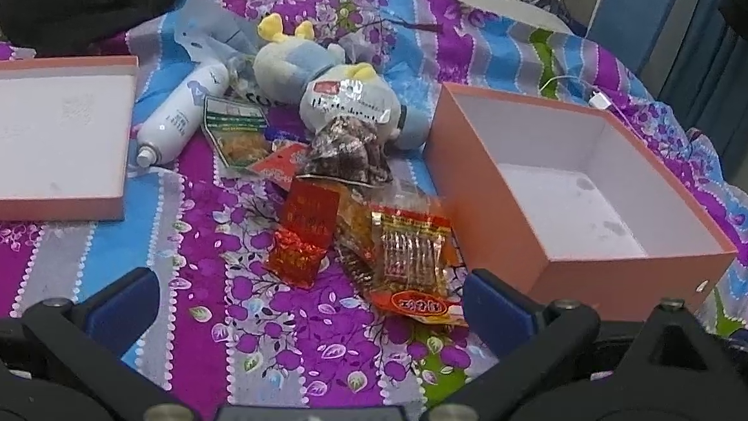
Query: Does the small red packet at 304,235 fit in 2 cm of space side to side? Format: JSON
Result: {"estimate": false}
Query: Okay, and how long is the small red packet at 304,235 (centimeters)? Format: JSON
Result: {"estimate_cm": 10.1}
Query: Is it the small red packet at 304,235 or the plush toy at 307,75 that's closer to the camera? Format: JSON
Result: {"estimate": "small red packet"}
